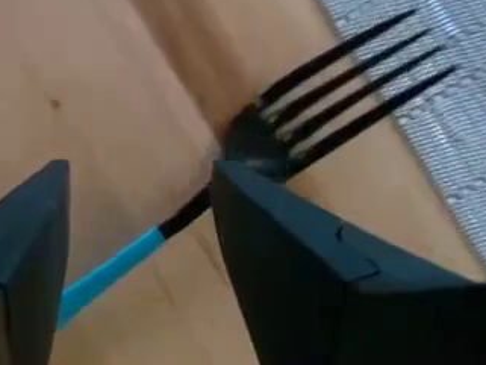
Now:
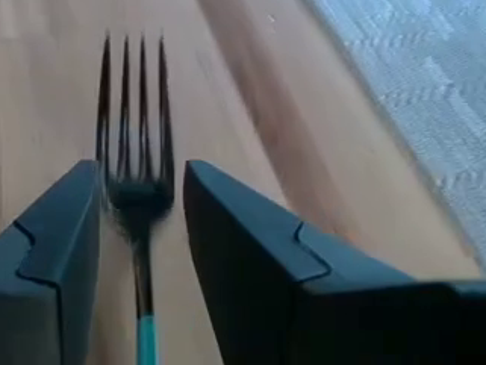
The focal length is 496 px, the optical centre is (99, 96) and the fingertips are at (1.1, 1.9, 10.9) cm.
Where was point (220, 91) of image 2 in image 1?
[149, 71]
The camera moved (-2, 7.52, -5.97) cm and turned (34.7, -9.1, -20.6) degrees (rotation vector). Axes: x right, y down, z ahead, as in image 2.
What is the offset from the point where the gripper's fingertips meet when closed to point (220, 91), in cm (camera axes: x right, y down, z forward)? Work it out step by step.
In image 1: (149, 71)
Lens distortion: small
Without the rotation = (149, 71) rotated by (-34.7, 9.1, 20.6) degrees = (193, 445)
Disparity in y = 445 - 91 = 354 px
Pixels from centre = 445 - 96 = 349 px
Depth = (focal length * move down - pixels from centre * move ahead) / disparity = (496 * 7.52 - 349 * (-5.97)) / 354 = (3729.92 - (-2083.53)) / 354 = 5813.45 / 354 = 16.4 cm
Right of the camera = (x - centre x) * depth / focal length = (220 - 99) * 16.4 / 496 = 4.0 cm
Down from the camera = (y - centre y) * depth / focal length = (91 - 96) * 16.4 / 496 = -0.2 cm
Offset = (right, down, depth) - fingertips = (4.0, -0.2, 16.4) - (1.1, 1.9, 10.9) = (2.9, -2.1, 5.5) cm
Is that point where the fingertips would close? no
